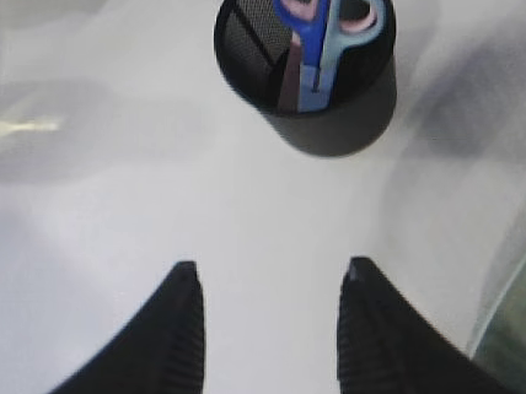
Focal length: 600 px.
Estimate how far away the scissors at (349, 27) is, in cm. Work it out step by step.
Real size ≈ 4.1 cm
Edges: (292, 31), (383, 26)
Size in pixels = √((383 − 292)² + (31 − 26)²) = 91 px
Distance from the camera = focal length × real size ÷ size in pixels = 600 × 4.1 ÷ 91 = 27.0 cm
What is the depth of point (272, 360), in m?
0.339
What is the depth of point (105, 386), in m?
0.076
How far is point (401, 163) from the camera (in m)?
0.346
